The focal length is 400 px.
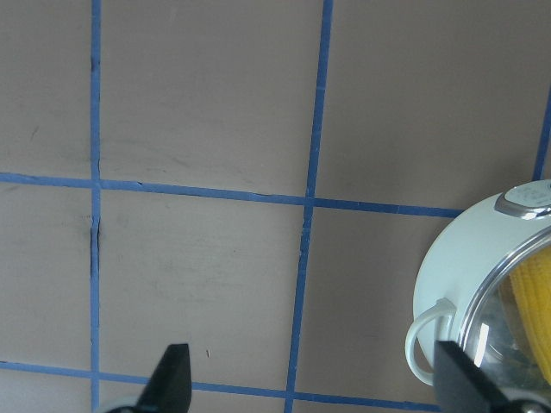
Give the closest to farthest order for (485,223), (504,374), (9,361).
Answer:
(485,223)
(504,374)
(9,361)

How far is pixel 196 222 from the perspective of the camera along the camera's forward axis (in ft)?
1.480

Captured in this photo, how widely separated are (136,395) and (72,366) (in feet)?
0.281

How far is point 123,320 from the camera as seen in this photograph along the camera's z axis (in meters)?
0.477

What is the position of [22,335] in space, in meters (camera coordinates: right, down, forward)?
(-0.308, 0.158, 0.487)

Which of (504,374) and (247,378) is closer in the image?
(504,374)

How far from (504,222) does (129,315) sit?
411mm

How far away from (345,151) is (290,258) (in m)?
0.134

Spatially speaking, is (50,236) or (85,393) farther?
(85,393)

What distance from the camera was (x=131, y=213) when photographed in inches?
17.84

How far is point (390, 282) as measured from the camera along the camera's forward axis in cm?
45.2

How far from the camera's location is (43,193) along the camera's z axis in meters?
0.454

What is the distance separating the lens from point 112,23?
0.418 meters

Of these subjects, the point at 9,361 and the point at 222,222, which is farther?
the point at 9,361

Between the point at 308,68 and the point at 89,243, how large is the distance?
1.033 ft

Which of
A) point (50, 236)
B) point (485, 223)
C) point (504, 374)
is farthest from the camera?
point (50, 236)

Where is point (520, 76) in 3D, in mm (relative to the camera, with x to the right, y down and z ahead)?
(252, -134, 407)

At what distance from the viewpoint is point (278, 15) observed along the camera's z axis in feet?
1.338

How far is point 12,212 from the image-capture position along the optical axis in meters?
0.460

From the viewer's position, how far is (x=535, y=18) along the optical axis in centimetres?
39.7

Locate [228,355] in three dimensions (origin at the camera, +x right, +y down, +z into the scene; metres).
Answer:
(-0.056, 0.179, 0.478)

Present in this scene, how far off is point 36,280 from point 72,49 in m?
0.268

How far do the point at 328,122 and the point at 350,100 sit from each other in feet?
0.103
